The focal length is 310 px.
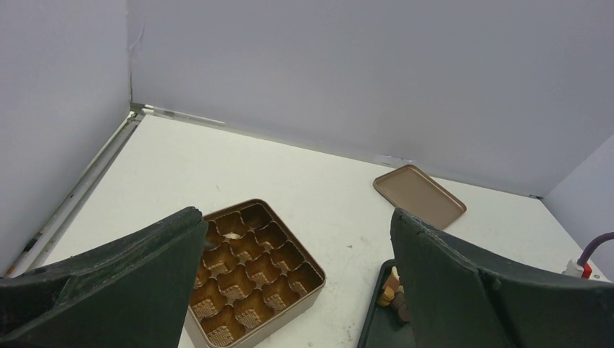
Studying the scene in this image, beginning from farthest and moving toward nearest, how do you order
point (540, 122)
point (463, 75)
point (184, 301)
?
point (540, 122), point (463, 75), point (184, 301)

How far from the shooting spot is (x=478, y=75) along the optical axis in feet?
2.314

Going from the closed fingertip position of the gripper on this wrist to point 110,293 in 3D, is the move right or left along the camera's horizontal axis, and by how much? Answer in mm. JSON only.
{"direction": "left", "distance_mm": 45}

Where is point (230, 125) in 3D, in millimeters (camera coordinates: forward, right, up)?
(763, -182, 127)

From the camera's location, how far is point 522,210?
0.852 meters

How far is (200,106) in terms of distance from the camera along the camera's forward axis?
73.5cm

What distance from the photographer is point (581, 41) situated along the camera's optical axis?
2.181 feet

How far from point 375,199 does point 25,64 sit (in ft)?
2.048

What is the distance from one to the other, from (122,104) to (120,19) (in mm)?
172

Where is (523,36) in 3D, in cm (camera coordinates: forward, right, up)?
(65.4, 46.2, 29.8)

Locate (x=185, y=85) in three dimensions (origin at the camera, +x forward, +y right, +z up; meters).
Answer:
(0.701, -0.268, 0.208)

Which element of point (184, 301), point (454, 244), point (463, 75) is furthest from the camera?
point (463, 75)

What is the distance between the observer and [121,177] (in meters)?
0.548

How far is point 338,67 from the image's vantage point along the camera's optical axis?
0.687 m

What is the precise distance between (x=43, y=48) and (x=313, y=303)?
50.3 centimetres

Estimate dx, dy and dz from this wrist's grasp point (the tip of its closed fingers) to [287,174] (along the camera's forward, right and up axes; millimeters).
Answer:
(534, -34, 25)

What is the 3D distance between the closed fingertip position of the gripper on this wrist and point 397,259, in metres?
0.051

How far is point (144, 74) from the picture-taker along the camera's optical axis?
682 millimetres

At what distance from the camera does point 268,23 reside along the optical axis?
62.2 cm

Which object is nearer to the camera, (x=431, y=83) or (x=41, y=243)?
(x=41, y=243)

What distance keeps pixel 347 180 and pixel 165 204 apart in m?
0.392

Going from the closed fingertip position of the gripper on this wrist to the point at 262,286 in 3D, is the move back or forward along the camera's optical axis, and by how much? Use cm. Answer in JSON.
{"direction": "forward", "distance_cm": 27.3}

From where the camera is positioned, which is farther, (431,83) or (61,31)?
(431,83)

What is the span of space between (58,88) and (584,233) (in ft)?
3.945

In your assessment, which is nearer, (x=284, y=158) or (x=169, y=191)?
(x=169, y=191)

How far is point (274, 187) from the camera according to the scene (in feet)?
2.103

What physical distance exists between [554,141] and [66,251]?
3.594 ft
